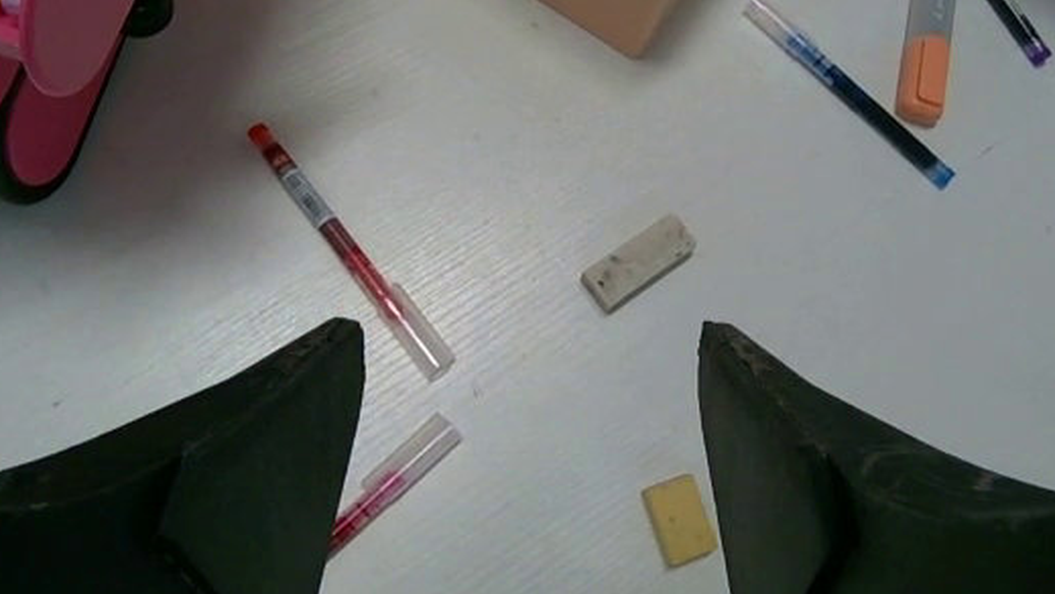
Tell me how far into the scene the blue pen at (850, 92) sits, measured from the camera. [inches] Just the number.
16.6

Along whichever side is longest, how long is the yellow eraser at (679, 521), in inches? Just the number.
1.4

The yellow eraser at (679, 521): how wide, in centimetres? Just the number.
2.3

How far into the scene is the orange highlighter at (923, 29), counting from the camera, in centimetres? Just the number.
43.3

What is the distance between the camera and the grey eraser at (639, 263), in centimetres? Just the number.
37.2

